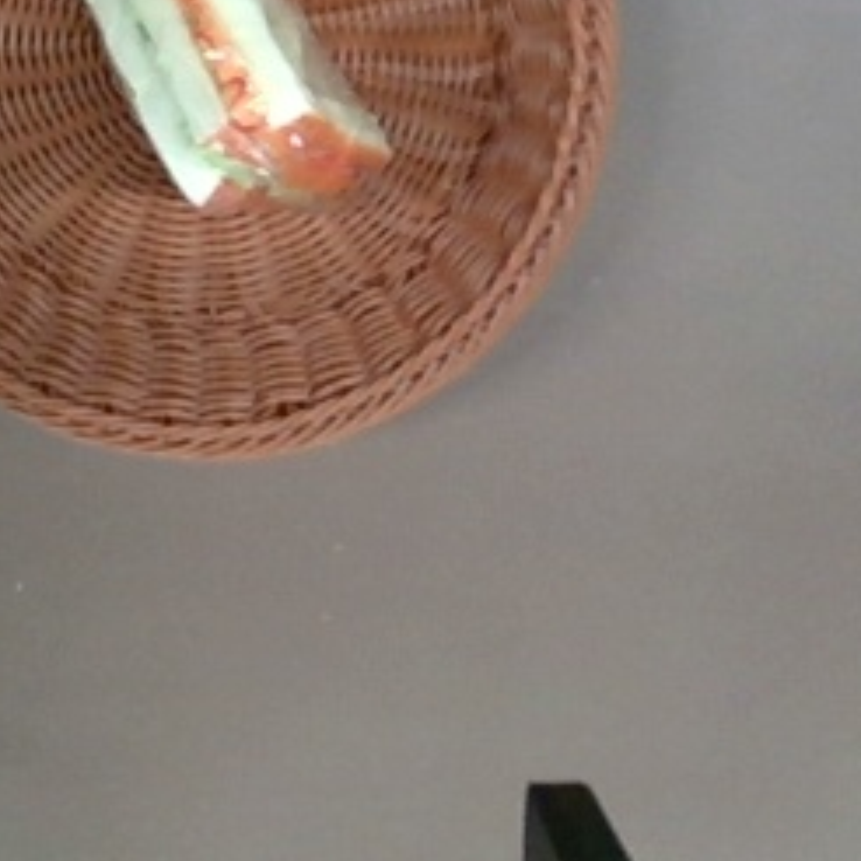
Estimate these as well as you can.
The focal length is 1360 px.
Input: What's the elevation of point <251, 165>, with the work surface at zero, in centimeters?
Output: About 13.2 cm.
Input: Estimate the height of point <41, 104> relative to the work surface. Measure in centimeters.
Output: About 1.7 cm.
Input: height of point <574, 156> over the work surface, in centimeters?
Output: About 6.1 cm.
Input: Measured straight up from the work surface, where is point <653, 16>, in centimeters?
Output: About 0.0 cm.
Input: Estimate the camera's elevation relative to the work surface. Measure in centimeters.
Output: About 53.1 cm.
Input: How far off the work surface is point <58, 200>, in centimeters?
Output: About 1.6 cm.
